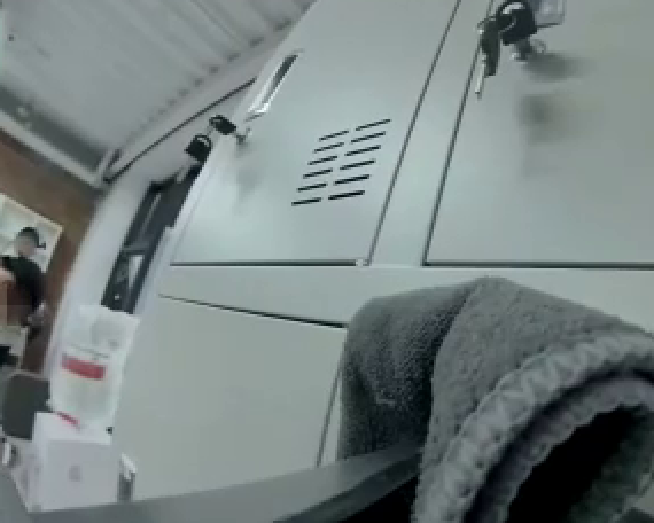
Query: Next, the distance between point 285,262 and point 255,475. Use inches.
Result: Taking depth into account, point 285,262 and point 255,475 are 4.8 inches apart.
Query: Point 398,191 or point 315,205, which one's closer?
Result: Of point 315,205 and point 398,191, nearest the camera position is point 398,191.
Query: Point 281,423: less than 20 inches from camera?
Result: yes
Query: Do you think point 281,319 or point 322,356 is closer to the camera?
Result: In the depth comparison of point 281,319 and point 322,356, the closer one is point 322,356.
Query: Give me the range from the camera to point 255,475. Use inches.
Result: The camera is separated from point 255,475 by 6.8 inches.
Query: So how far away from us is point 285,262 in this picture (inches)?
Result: Measured from the camera, point 285,262 is 8.8 inches away.
